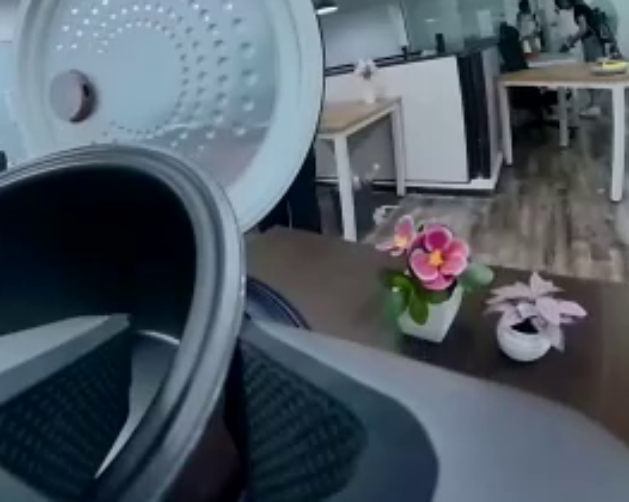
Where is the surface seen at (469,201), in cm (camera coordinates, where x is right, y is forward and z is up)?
(105.2, 251.9, 28.8)

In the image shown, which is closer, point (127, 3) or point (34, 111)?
point (127, 3)

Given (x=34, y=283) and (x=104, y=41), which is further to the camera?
(x=104, y=41)

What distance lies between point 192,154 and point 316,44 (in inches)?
4.32

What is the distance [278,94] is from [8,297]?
0.189 m

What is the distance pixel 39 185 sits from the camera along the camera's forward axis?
0.430ft

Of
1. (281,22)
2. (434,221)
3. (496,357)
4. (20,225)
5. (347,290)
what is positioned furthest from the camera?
(434,221)

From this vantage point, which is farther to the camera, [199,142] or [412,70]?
[412,70]

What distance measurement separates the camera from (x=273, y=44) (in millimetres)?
188

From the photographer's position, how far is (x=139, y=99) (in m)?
0.215

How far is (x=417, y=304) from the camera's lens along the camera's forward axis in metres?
0.402

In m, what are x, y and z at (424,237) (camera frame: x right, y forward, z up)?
(0.115, 0.400, 0.011)

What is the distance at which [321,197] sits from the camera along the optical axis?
2.914 meters

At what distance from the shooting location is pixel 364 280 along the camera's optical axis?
1.932ft

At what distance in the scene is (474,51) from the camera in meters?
2.268

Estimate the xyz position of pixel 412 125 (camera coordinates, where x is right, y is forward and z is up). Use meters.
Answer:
(0.736, 2.590, 0.857)

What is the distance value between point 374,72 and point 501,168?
1.346 metres

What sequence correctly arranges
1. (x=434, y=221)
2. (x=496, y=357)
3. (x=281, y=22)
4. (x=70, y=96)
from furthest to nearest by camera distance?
(x=434, y=221)
(x=496, y=357)
(x=70, y=96)
(x=281, y=22)

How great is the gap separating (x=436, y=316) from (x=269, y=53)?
1.110 feet

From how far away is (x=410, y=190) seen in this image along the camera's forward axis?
2830 mm

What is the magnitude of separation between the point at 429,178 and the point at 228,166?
269.6 centimetres

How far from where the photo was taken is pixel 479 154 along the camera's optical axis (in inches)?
99.65

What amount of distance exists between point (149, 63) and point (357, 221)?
2.054 metres
